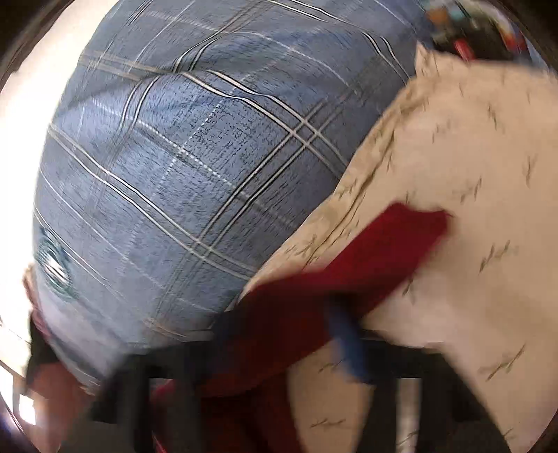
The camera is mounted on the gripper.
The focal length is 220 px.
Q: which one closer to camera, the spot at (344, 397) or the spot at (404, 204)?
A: Weighing the spot at (344, 397) against the spot at (404, 204) for camera distance, the nearer is the spot at (344, 397).
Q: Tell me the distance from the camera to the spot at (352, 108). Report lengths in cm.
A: Seen from the camera, the spot at (352, 108) lies at a depth of 16.0 cm.
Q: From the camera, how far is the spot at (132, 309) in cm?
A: The spot at (132, 309) has a depth from the camera of 23.8 cm.
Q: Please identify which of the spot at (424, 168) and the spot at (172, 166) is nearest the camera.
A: Of the spot at (424, 168) and the spot at (172, 166), the one in front from the camera's view is the spot at (424, 168).
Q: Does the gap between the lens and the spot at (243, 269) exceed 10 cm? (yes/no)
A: Yes
